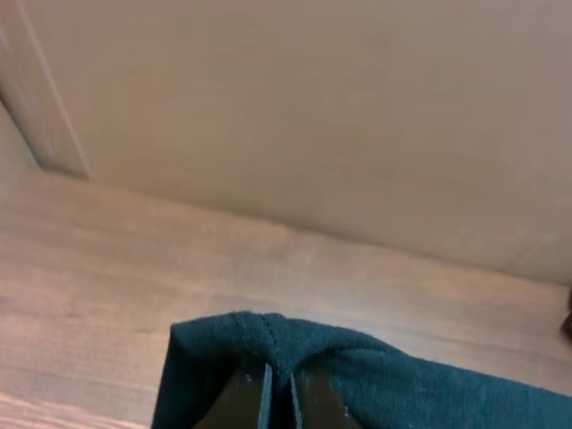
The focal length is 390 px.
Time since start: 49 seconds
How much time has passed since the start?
49 seconds have passed since the start.
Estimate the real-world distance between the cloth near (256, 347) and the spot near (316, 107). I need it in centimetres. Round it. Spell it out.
Forty-seven centimetres
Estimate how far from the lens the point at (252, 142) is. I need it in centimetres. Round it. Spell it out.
Fifty-eight centimetres
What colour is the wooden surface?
Brown
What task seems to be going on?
Lifting or folding a cloth
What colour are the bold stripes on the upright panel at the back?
It's plain, not boldly striped
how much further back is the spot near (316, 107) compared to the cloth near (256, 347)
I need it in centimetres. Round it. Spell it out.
Forty-three centimetres
